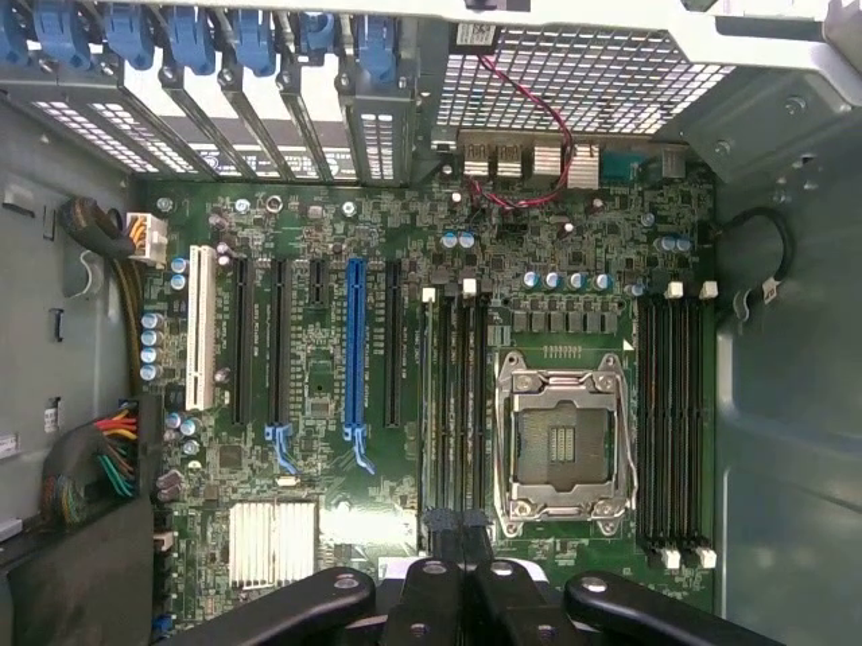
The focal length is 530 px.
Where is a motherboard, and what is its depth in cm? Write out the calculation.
Pixel: (379, 357)
Edges: (166, 404), (712, 385)
Size in pixels = √((712 − 166)² + (404 − 385)²) = 546 px
Actual size ≈ 30.5 cm
Depth = focal length × actual size / size in pixels = 530 × 30.5 / 546 = 29.6 cm
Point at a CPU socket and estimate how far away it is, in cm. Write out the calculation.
Pixel: (563, 464)
Edges: (563, 371), (565, 520)
Size in pixels = √((565 − 563)² + (520 − 371)²) = 149 px
Actual size ≈ 8.3 cm
Depth = focal length × actual size / size in pixels = 530 × 8.3 / 149 = 29.5 cm
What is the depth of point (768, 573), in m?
0.26
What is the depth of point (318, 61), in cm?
18.6
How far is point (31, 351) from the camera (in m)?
0.21
